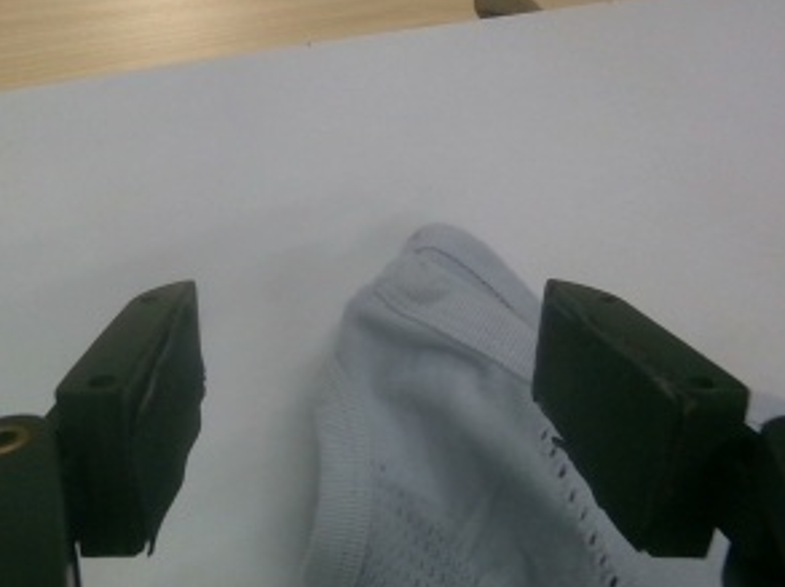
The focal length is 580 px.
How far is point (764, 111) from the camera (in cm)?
32.9
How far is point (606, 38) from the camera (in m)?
0.319
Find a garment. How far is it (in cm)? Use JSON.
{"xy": [462, 521], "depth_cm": 17.6}
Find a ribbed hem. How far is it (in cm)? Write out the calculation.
Location: (341, 534)
Edges: (319, 482), (369, 487)
Span in pixels = √((369 - 319)² + (487 - 482)²) = 50 px
Physical span ≈ 1.5 cm
Distance = focal length · physical span / span in pixels = 580 · 1.5 / 50 = 17.4 cm
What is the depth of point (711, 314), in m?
0.253
